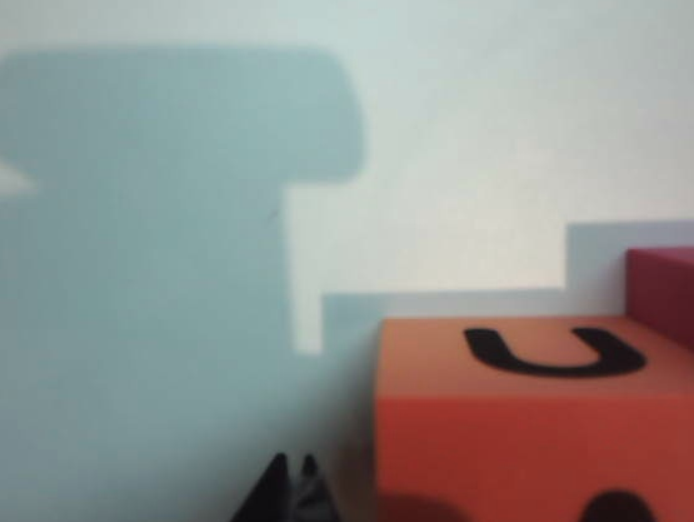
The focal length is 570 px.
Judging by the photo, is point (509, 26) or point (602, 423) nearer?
point (602, 423)

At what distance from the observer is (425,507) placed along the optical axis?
0.243ft

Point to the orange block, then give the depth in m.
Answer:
(527,438), 0.072 m

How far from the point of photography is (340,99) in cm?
12.1

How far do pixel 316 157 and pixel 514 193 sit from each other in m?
0.04

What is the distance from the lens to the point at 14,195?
13.0cm

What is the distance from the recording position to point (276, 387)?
129mm

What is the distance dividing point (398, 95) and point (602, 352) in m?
0.07

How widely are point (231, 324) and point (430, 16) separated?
0.260 feet

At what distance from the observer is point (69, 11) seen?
125 mm

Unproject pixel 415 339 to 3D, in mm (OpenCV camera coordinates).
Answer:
(13, 14, 104)

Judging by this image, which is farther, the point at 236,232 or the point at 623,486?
the point at 236,232

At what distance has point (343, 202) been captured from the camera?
124 millimetres

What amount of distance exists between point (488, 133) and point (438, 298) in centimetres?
3.7

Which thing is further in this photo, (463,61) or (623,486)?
(463,61)

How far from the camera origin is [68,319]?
0.434 feet

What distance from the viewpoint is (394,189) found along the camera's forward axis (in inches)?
4.81

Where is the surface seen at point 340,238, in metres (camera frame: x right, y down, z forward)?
(-0.001, -0.005, 0.125)
